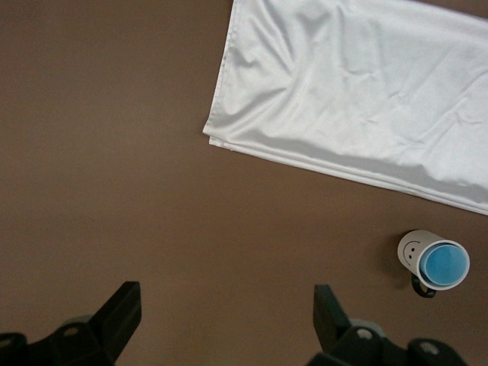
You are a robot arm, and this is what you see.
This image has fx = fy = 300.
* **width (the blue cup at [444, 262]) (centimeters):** 9
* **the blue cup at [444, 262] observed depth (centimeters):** 53
